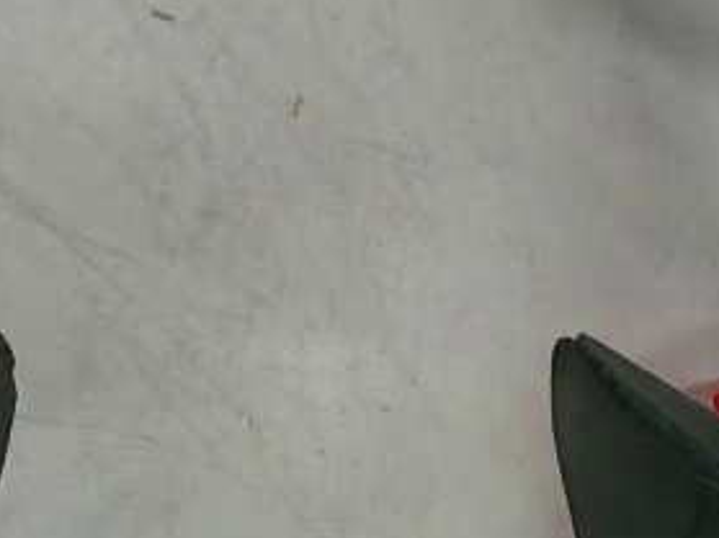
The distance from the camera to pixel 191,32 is 421 mm.
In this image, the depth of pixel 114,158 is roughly 390 mm.
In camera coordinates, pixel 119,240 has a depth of 387 mm.
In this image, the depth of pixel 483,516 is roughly 476 mm.
